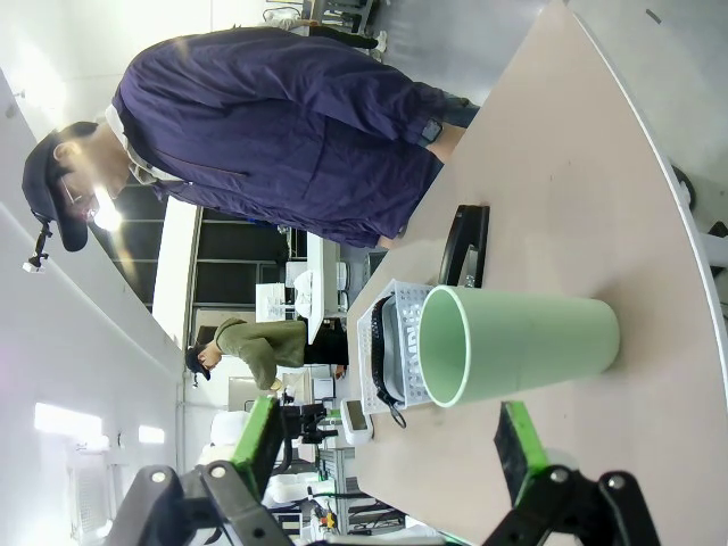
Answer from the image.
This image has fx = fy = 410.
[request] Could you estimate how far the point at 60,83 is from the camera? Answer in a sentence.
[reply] Looking through the camera, the point at 60,83 is about 9.8ft away.
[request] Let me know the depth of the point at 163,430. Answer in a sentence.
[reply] Looking through the camera, the point at 163,430 is about 13.3ft away.
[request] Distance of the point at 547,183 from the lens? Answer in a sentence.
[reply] By my estimate, the point at 547,183 is 1.3ft from the camera.
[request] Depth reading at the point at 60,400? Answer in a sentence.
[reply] From where the picture was taken, the point at 60,400 is about 6.8ft away.
